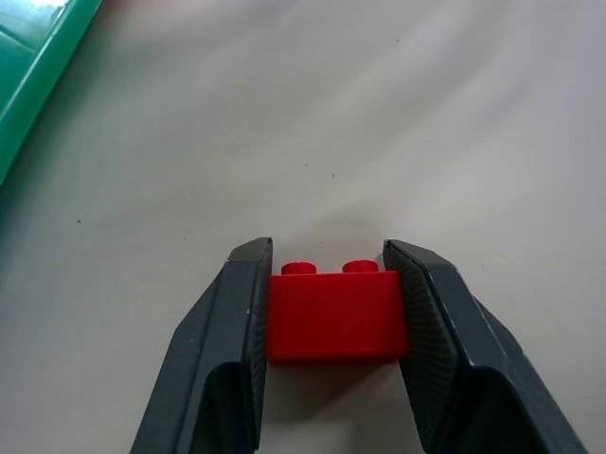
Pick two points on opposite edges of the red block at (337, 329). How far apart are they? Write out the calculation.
Physical span ≈ 2.2 cm
Edge pixels: (337, 272), (337, 364)
Span in the image = 364 − 272 = 92 px
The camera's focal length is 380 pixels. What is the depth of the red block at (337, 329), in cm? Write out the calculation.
Depth = focal length × physical span ÷ span in the image = 380 × 2.2 ÷ 92 = 9.1 cm
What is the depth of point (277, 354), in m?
0.086
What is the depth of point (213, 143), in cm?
12.7
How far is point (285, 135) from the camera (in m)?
0.126
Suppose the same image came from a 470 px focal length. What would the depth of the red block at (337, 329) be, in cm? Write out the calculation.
Depth = focal length × physical span ÷ span in the image = 470 × 2.2 ÷ 92 = 11.2 cm
